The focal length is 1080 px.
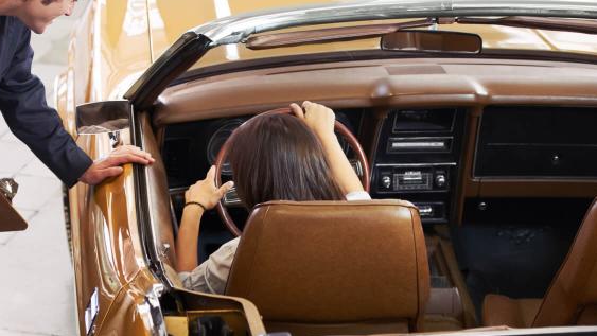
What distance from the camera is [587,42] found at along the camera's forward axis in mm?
3516

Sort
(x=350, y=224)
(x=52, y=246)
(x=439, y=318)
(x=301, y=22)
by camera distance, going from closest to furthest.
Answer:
(x=350, y=224), (x=301, y=22), (x=439, y=318), (x=52, y=246)

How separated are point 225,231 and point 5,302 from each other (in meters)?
1.04

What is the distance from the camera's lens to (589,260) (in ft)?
7.62

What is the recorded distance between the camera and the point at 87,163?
279 cm

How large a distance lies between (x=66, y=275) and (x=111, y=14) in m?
1.04

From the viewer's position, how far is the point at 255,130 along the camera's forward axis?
247 centimetres

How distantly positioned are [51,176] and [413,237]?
2910 mm

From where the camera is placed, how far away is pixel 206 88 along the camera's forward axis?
10.3 ft

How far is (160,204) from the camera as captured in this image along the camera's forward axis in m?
2.74

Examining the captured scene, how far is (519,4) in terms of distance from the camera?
260 cm

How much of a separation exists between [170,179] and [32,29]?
2.64 feet

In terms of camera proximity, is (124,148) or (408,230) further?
(124,148)

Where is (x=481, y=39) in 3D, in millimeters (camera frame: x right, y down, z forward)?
(526, -369, 3168)

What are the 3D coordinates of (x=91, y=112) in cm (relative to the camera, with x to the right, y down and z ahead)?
(-54, -14, 279)

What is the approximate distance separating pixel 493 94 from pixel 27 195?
2.26m

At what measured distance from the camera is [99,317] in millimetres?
2328

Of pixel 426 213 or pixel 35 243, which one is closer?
pixel 426 213

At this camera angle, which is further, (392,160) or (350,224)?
(392,160)

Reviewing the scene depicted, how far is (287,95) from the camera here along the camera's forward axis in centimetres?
315

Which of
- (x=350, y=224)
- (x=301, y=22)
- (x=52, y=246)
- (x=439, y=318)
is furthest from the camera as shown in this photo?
(x=52, y=246)

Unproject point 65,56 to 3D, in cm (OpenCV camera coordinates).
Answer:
(-134, -64, 620)

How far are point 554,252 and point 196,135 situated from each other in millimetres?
1254
